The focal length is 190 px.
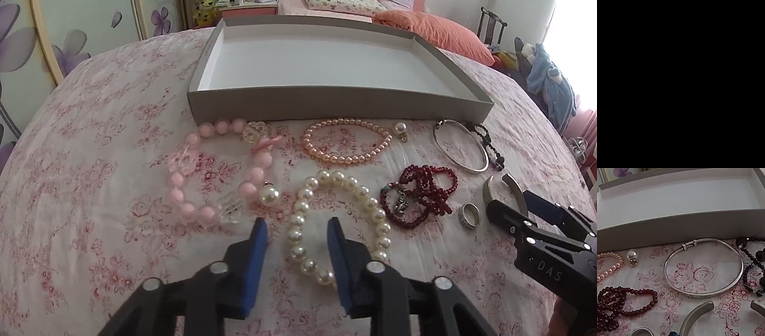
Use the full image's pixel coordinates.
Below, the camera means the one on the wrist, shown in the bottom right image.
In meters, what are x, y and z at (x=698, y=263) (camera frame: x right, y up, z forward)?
(0.016, -0.011, 0.173)

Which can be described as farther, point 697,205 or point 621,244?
point 697,205

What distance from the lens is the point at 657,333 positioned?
0.425 feet

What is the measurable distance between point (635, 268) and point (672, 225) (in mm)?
56

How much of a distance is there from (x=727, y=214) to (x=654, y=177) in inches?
9.64

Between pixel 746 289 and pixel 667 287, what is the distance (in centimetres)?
6.6

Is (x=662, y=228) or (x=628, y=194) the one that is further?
(x=628, y=194)

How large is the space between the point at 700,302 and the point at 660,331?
38 mm

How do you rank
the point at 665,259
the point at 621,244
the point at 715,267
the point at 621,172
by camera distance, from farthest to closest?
the point at 621,172
the point at 621,244
the point at 665,259
the point at 715,267

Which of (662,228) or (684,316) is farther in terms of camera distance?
(662,228)

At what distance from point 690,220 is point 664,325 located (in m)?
0.098

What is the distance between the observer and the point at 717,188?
0.950 feet

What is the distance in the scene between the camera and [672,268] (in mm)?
176

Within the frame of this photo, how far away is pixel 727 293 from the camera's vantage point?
14.1 centimetres

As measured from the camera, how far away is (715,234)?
0.612 ft

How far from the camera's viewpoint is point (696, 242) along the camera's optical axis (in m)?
0.193

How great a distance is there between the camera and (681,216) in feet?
0.582

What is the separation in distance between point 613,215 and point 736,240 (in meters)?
0.214

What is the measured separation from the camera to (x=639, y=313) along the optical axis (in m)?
0.145

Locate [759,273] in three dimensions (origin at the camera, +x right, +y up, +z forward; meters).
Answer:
(0.065, -0.018, 0.148)

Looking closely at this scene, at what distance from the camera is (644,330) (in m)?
0.131

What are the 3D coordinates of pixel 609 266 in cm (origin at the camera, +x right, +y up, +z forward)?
(-8.2, -1.3, 20.4)

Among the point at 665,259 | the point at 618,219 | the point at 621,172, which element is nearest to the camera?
the point at 665,259
